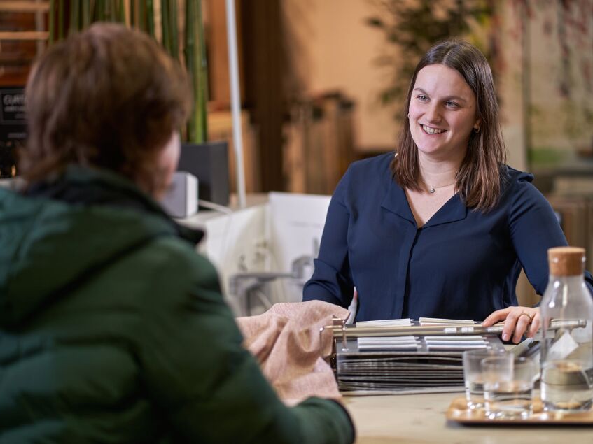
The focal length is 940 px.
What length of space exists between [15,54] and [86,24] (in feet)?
2.61

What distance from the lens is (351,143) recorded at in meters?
8.09

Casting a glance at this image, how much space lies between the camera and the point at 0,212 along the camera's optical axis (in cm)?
106

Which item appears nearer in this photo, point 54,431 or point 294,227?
point 54,431

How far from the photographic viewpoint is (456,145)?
2009 mm

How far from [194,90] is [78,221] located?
2493 mm

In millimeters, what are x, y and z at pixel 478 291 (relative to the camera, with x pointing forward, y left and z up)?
(1975, -385, -148)

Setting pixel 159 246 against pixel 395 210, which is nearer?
pixel 159 246

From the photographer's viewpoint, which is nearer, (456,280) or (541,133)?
(456,280)

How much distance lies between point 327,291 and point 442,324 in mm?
504

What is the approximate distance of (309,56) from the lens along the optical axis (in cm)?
791

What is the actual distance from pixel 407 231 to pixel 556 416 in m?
0.71

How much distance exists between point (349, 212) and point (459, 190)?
0.25m

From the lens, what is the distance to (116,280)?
98 cm

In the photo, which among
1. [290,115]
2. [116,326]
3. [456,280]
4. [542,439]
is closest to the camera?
[116,326]

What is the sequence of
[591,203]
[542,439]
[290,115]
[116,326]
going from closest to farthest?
[116,326] → [542,439] → [591,203] → [290,115]

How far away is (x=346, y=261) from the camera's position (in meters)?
2.10

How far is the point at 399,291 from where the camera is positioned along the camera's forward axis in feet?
6.54

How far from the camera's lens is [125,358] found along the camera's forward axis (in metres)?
0.97

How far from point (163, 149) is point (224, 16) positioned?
5070mm

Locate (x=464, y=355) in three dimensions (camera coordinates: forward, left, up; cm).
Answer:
(141, -25, -20)

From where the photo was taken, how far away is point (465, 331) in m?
1.57

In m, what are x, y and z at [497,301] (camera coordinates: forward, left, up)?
(1.99, -0.43, -0.17)
